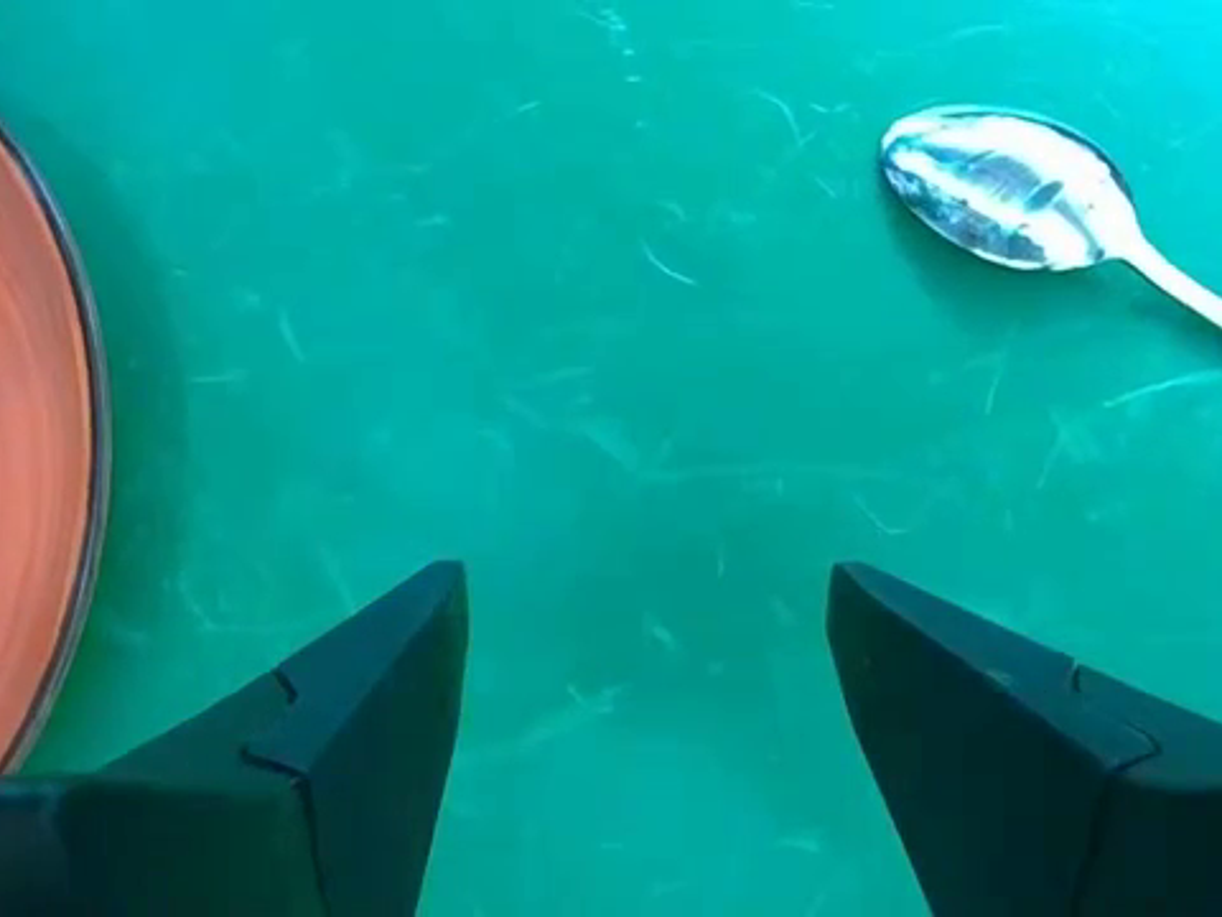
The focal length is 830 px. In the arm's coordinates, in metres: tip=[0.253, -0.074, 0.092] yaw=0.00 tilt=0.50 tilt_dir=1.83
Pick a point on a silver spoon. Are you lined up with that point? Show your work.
Silver spoon: at (1004, 187)
Spot straight below the gripper: (690, 581)
Offset right in the picture: about 0.079 m
Offset up in the picture: about 0.098 m
Picture right, in the arm's axes = (cos(yaw), sin(yaw)) = (cos(0.00), sin(0.00)) = (1.000, 0.000)
Picture up, in the arm's axes = (-sin(yaw), cos(yaw)) = (0.000, 1.000)
Move = offset right * picture right + offset up * picture up = 0.079 * (1.000, 0.000) + 0.098 * (0.000, 1.000) = (0.079, 0.098) m
New position = tip + move = (0.253, -0.074) + (0.079, 0.098) = (0.332, 0.024) m
Length of the move = sqrt(0.079^2 + 0.098^2) = 0.126 m
Lined up (within 0.02 m)? 0.126 >= 0.02, so no
